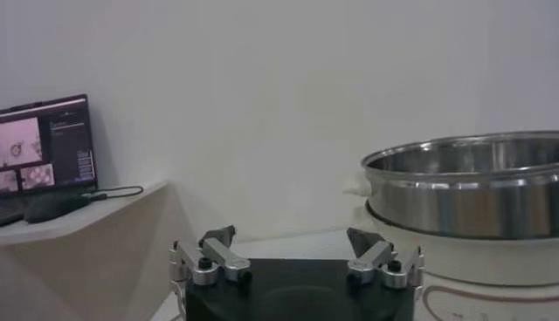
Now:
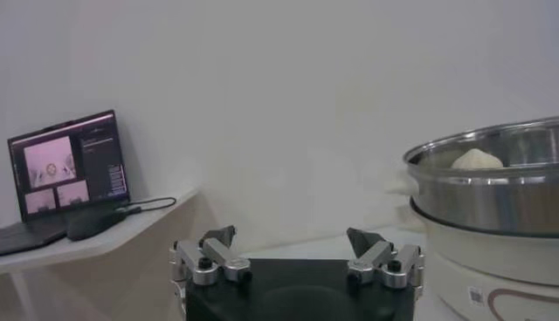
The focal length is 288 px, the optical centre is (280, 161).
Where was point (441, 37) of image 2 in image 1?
[411, 51]
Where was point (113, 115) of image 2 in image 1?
[85, 100]
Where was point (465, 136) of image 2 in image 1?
[421, 145]
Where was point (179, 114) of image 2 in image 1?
[154, 104]
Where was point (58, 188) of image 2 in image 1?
[22, 170]
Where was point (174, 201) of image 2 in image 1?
[141, 189]
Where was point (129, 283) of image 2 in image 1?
[92, 271]
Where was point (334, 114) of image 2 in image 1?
[306, 116]
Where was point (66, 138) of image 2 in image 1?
[34, 119]
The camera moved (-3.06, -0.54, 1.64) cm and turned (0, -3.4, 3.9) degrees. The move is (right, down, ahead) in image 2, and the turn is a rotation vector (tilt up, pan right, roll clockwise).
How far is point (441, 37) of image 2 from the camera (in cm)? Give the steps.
Same point in image 1: (411, 51)
Lens distortion: small
Without the rotation = (411, 51) rotated by (0, 3.4, -3.9) degrees = (424, 38)
Shift in x = 424 − 441 = -17 px
Pixels from centre = 424 − 280 = 144 px
Depth = (focal length × move right − pixels from centre × move ahead) / shift = (288 × (-3.06) − 144 × 1.64) / (-17) = (-881.28 − 236.16) / (-17) = -1117.44 / (-17) = 65.7 cm
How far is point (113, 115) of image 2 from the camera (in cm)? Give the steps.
Same point in image 1: (85, 100)
Lens distortion: small
Without the rotation = (85, 100) rotated by (0, 3.4, -3.9) degrees = (105, 115)
Shift in x = 105 − 113 = -8 px, too small to triangulate
Estimated depth ≈ 77.6 cm
